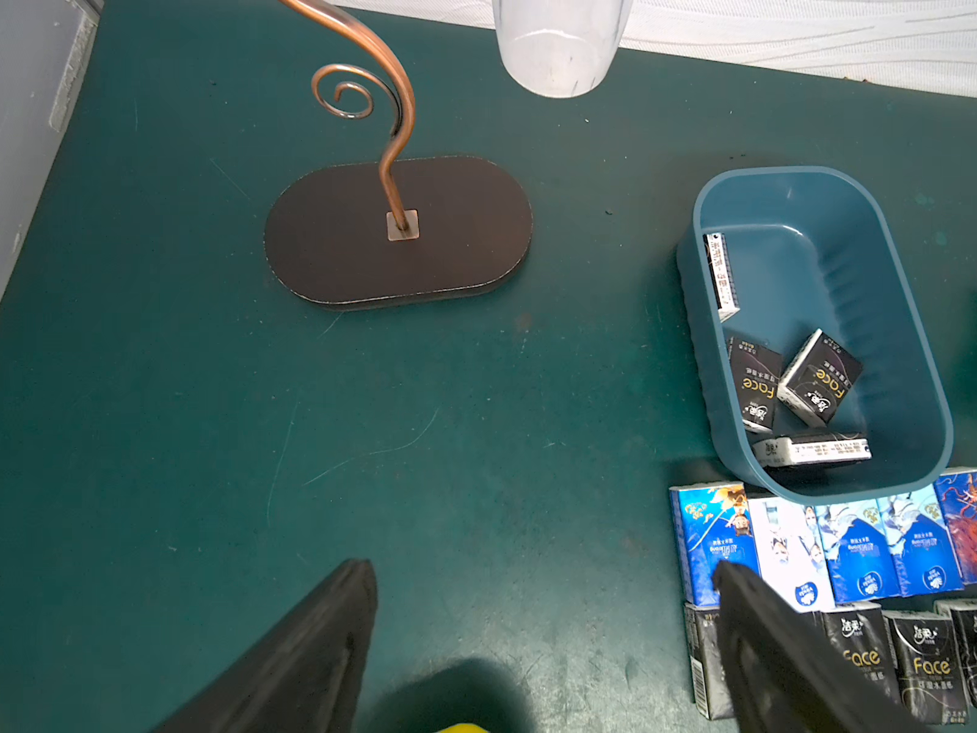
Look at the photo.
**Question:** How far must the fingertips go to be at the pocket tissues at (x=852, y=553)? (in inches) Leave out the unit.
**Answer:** 12.4

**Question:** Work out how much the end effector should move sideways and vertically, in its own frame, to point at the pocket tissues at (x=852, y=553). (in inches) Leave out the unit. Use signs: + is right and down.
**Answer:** 8.8, 6.6

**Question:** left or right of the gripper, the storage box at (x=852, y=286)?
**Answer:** right

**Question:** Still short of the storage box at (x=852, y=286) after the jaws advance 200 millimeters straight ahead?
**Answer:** yes

